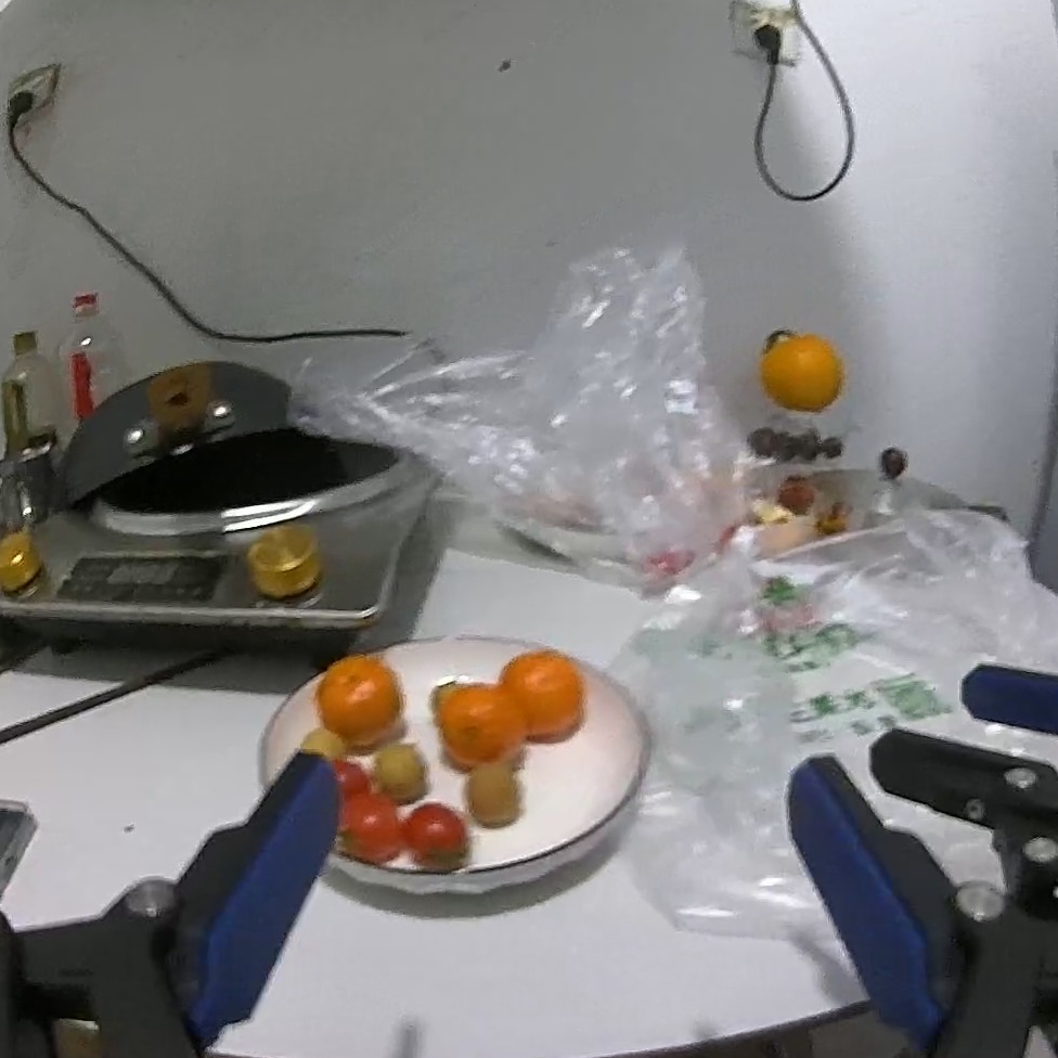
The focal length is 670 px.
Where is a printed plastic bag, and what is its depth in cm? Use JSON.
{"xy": [861, 635], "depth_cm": 44.4}
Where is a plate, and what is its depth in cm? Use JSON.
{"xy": [583, 782], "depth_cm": 29.9}
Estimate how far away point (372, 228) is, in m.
0.678
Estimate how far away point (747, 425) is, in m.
0.736
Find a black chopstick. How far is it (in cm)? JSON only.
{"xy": [150, 679], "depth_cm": 37.0}
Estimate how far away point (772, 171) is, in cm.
69.3
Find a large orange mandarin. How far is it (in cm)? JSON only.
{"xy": [541, 679], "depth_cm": 32.0}
